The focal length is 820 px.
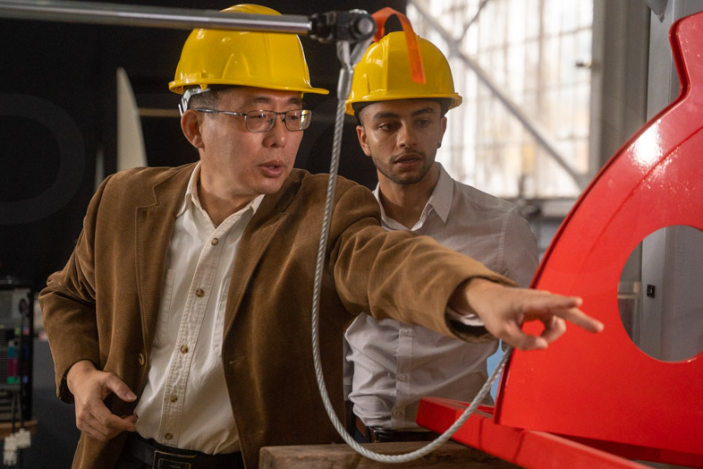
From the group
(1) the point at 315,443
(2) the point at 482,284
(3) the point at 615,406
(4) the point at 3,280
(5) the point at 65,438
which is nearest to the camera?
(2) the point at 482,284

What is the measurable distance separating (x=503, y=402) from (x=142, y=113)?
0.82 meters

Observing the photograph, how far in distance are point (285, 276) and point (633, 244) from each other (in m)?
0.60

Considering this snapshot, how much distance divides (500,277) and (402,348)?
47 centimetres

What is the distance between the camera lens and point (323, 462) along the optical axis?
48.2 inches

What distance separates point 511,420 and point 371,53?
2.34ft

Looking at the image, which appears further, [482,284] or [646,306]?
[646,306]

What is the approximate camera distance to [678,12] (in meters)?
1.71

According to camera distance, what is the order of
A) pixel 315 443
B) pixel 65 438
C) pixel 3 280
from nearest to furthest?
1. pixel 315 443
2. pixel 65 438
3. pixel 3 280

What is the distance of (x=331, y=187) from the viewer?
116 centimetres

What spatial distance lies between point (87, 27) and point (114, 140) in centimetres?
21

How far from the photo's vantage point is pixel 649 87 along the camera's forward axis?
1.74 metres

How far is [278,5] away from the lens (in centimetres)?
153

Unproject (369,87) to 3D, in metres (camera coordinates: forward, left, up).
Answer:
(1.52, -0.03, 0.27)

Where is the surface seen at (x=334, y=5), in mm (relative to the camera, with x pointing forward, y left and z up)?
(1535, 31, 426)

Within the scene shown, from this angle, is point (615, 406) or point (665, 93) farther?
point (665, 93)

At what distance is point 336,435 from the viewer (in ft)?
5.07

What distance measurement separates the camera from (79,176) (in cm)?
158

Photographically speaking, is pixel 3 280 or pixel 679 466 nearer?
pixel 679 466

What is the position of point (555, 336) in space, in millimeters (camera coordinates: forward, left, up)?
(1016, -254, -126)

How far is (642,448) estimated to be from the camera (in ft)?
4.39

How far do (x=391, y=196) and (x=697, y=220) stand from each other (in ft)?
1.72

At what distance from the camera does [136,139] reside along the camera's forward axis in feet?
5.02
